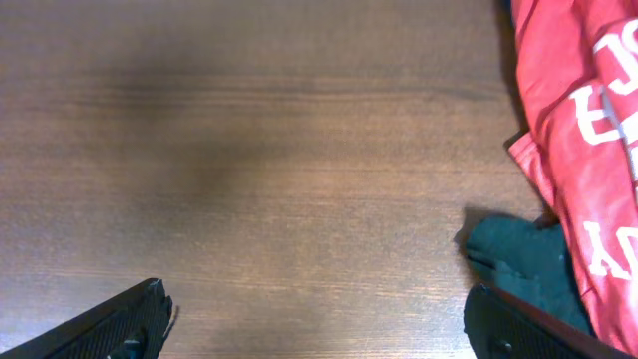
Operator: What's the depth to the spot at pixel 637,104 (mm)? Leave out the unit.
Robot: 253
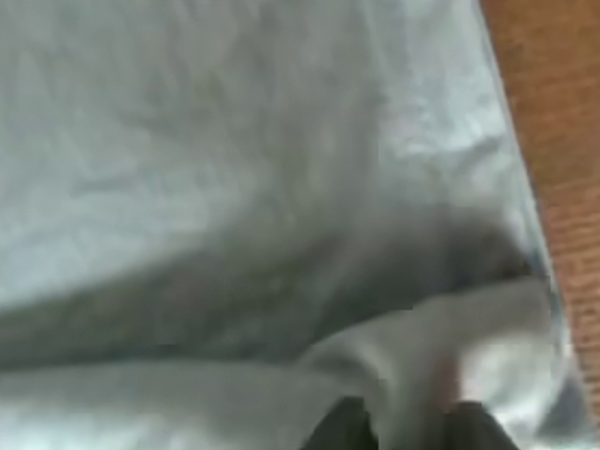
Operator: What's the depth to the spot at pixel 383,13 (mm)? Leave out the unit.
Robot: 122
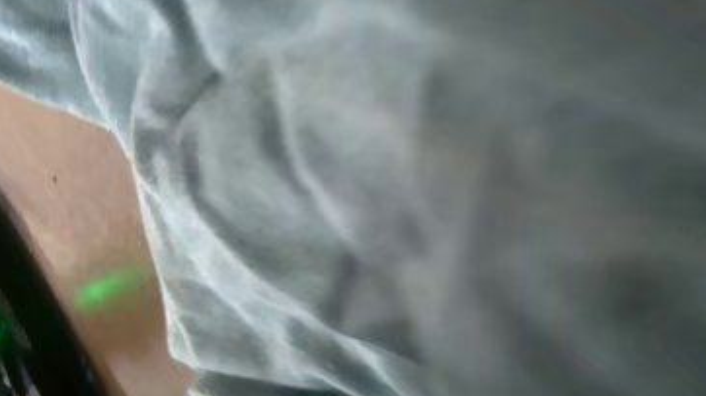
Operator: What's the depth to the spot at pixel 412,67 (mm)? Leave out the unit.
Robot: 73
